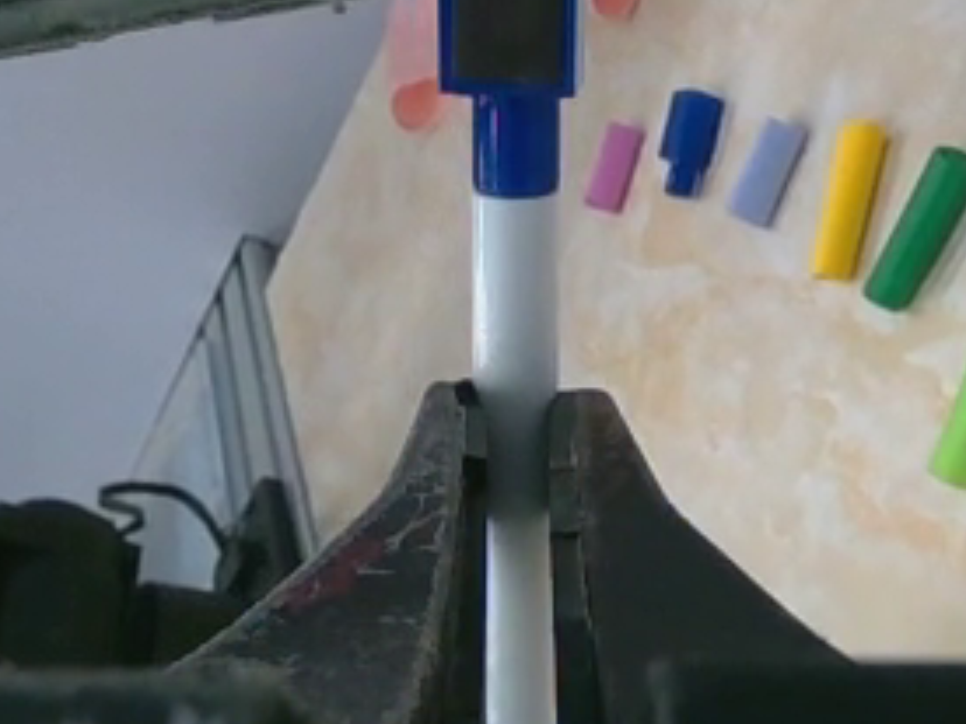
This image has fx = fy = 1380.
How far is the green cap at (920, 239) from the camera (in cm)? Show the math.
Actual size ≈ 4.2 cm
Opposite edges: (886, 309), (964, 152)
Size in the image = √((964 − 886)² + (309 − 152)²) = 175 px
Depth = focal length × actual size ÷ size in the image = 1380 × 4.2 ÷ 175 = 33.1 cm
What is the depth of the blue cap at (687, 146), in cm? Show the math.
Actual size ≈ 3.3 cm
Opposite edges: (675, 193), (702, 92)
Size in the image = √((702 − 675)² + (193 − 92)²) = 105 px
Depth = focal length × actual size ÷ size in the image = 1380 × 3.3 ÷ 105 = 43.4 cm
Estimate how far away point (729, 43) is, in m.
0.442
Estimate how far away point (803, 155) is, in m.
0.393
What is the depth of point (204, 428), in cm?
80.6
